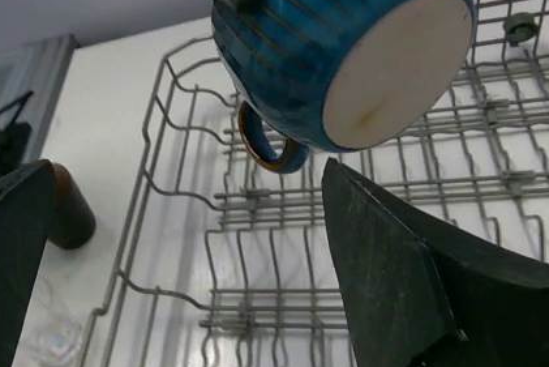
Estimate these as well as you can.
Q: To bring the blue mug to the middle of the view, should the image content be dragged right or left?
A: left
Q: On a round trip from its current spot to the blue mug and back, does the gripper's return leg head left in the camera view?
A: yes
